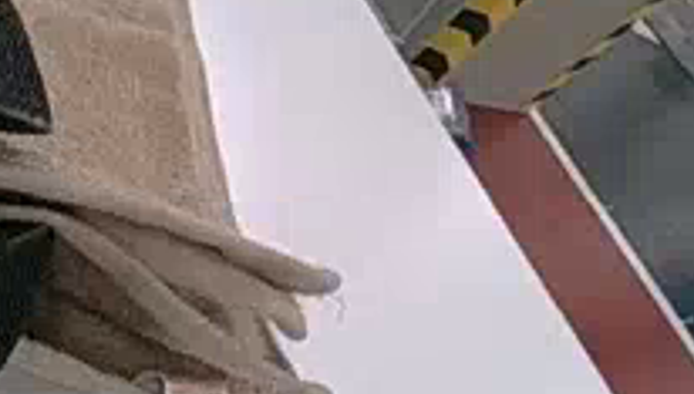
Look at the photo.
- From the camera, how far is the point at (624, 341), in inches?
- roughly 94.3 inches
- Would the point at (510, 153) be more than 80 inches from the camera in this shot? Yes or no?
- yes
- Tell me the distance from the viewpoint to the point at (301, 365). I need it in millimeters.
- roughly 317 millimeters
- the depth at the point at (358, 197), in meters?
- roughly 0.423 meters
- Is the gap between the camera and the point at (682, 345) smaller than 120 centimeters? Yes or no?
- no
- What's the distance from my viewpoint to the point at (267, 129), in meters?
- roughly 0.405 meters
